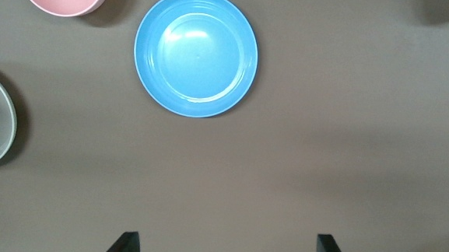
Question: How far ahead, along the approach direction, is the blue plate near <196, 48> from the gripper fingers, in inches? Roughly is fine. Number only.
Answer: 14

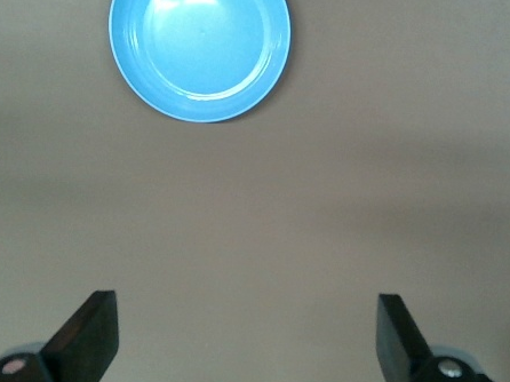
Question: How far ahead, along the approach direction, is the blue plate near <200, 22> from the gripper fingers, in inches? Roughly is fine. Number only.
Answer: 14

